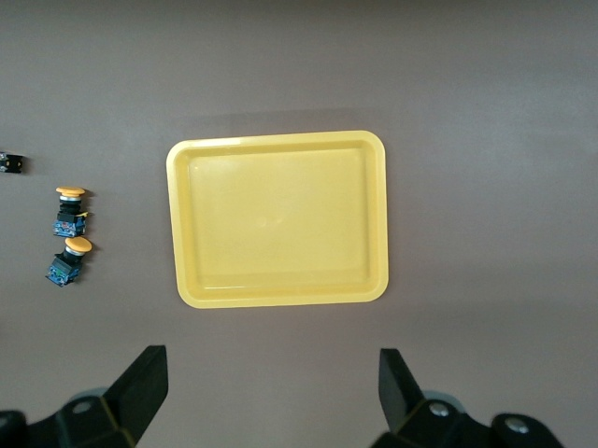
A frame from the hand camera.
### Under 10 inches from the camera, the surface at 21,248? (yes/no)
no

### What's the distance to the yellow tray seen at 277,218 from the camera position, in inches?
The camera is 23.1 inches from the yellow tray seen at 277,218.

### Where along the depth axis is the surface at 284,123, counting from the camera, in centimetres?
That's 56.8 centimetres.

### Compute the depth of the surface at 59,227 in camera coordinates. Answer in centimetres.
I'd say 56.9 centimetres.

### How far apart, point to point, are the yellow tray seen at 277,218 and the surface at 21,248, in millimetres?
Estimated: 439 millimetres.

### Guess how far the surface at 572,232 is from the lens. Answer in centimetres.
Estimated at 57.3 centimetres.

